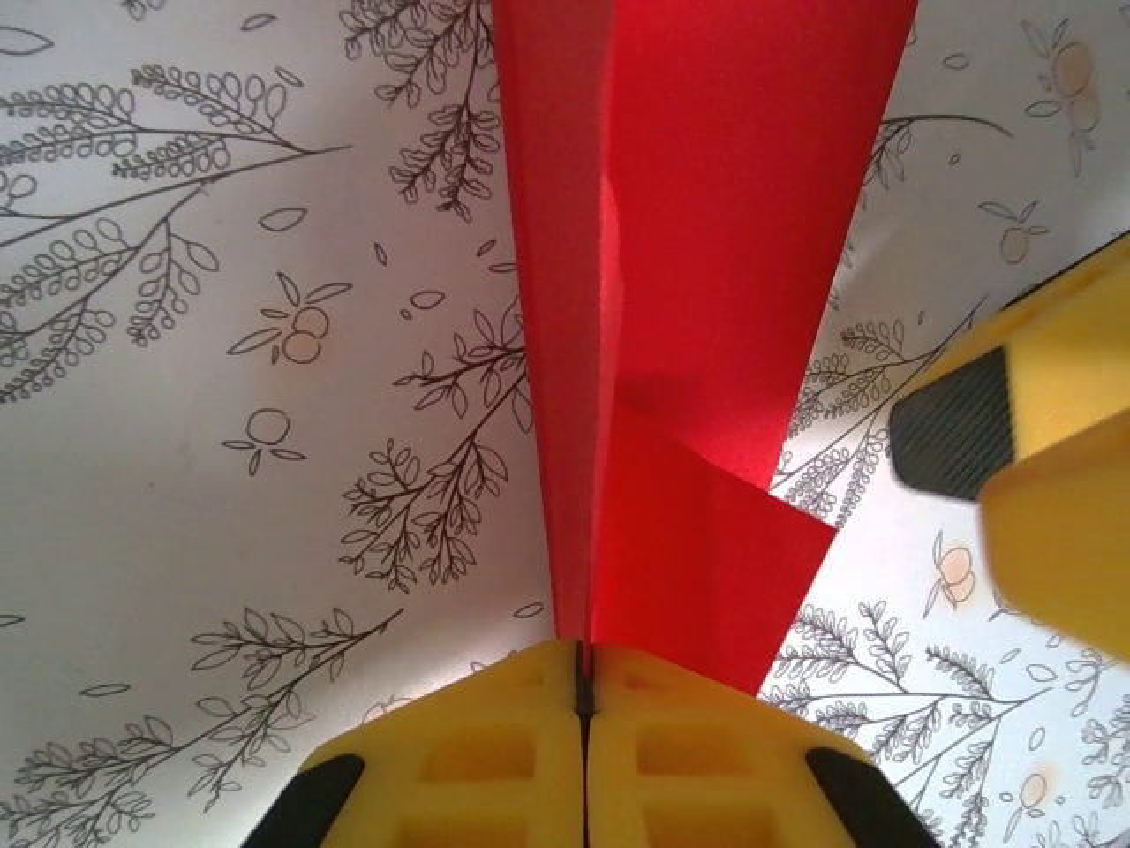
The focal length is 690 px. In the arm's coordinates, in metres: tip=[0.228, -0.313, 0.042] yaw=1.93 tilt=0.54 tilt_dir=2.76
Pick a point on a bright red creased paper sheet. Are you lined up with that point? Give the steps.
Bright red creased paper sheet: pixel (689, 136)
Spot straight below the gripper: (522, 613)
Offset right in the image ~ 0.033 m
Offset up in the image ~ 0.084 m
Image right, in the arm's axes = (cos(yaw), sin(yaw)) = (cos(1.93), sin(1.93)) = (-0.352, 0.936)
Image up, in the arm's axes = (-sin(yaw), cos(yaw)) = (-0.936, -0.352)
Move = offset right * image right + offset up * image up = 0.033 * (-0.352, 0.936) + 0.084 * (-0.936, -0.352) = (-0.090, 0.001) m
Goal = tip + move = (0.228, -0.313) + (-0.090, 0.001) = (0.138, -0.312) m
Length of the move = sqrt((-0.090)**2 + 0.001**2) = 0.090 m
Lined up (within 0.02 m)? 0.090 >= 0.02, so no
